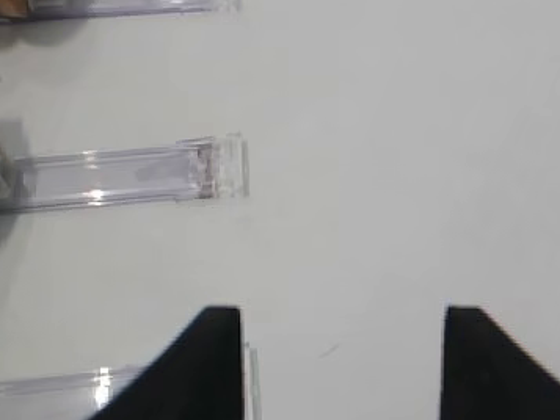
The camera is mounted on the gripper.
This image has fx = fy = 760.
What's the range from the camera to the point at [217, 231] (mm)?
~386 mm

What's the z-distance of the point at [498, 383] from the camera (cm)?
~9.0 cm

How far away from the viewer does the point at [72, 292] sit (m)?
~0.370 m

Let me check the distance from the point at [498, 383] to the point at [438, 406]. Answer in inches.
~9.7 in

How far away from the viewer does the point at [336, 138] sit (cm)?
~41.8 cm

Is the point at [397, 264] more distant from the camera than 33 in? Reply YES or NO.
NO

